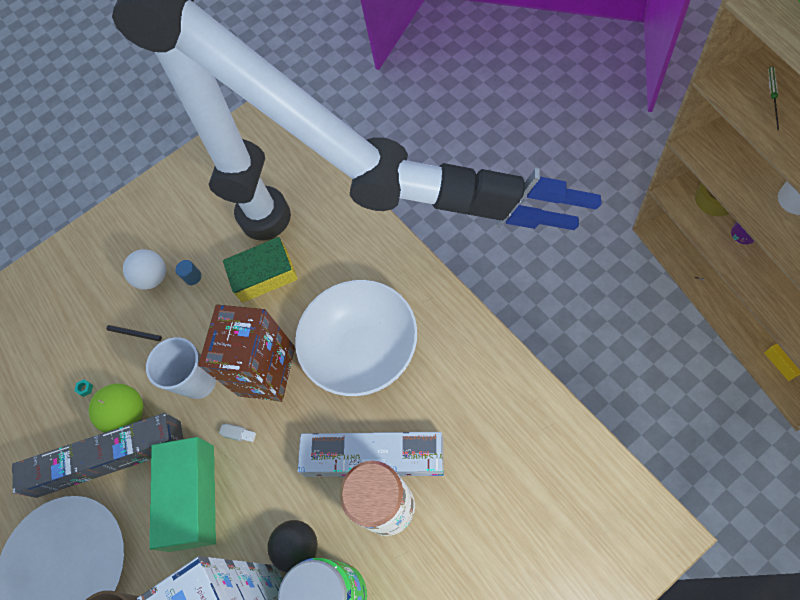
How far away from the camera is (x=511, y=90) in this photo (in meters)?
2.165

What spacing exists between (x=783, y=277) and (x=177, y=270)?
1.408 metres

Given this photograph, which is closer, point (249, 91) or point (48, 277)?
point (249, 91)

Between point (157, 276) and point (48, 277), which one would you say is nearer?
point (157, 276)

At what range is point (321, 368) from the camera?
32.67 inches

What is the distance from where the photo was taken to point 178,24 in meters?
0.590

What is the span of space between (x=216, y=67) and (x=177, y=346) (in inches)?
14.09

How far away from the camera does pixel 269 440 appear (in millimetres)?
817

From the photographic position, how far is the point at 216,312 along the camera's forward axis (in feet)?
2.475

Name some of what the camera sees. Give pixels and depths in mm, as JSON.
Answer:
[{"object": "ball", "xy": [291, 544], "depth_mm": 707}, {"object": "box", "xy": [247, 352], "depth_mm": 728}]

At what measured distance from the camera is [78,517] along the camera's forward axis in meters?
0.798

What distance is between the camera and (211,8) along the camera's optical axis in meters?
2.518

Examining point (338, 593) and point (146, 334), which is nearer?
point (338, 593)

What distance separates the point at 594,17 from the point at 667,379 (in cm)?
131.9

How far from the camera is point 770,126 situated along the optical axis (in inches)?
50.10

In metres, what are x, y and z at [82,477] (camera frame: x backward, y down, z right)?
(-0.808, 0.223, -0.399)

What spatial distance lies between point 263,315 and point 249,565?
269mm

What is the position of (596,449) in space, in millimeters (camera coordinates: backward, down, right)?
(-762, 177, 233)
